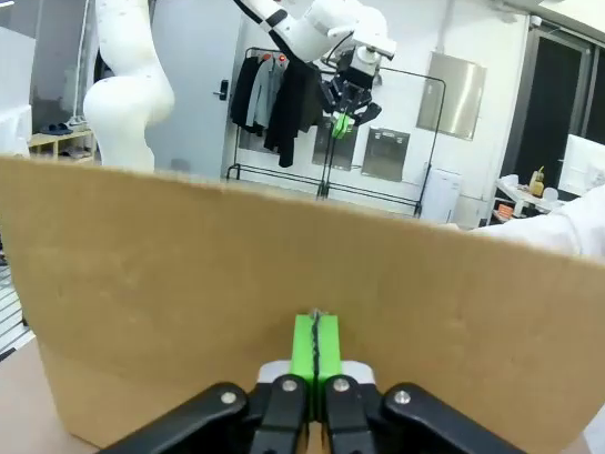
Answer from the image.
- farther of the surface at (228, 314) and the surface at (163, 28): The surface at (163, 28).
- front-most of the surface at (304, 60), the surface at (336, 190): The surface at (304, 60).
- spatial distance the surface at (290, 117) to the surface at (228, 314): 3.9 metres.
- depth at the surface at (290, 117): 3.9 metres.
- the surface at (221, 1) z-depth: 3.6 metres.
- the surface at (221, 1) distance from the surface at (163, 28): 0.7 metres.
